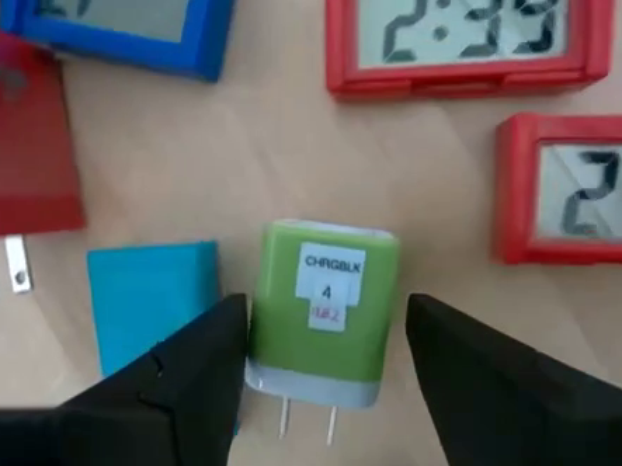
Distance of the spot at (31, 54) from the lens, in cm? around 12.0 cm
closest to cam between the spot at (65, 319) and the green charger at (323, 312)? the green charger at (323, 312)
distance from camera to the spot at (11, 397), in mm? around 143 mm
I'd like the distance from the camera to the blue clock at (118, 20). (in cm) around 12.1 cm
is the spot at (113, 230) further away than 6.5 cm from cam yes
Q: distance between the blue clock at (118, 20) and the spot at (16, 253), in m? around 0.077 m
